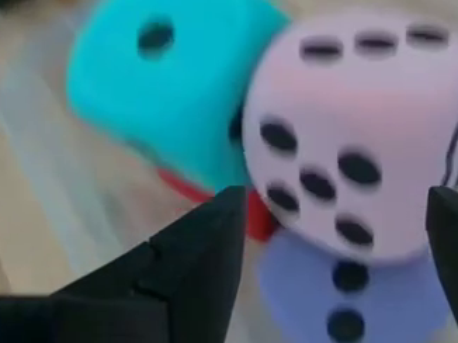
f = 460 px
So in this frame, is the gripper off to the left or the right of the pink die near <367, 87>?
left
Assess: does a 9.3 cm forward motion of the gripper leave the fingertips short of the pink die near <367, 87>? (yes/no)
no
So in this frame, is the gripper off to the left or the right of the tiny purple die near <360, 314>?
left
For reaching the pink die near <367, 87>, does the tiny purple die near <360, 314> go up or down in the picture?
up
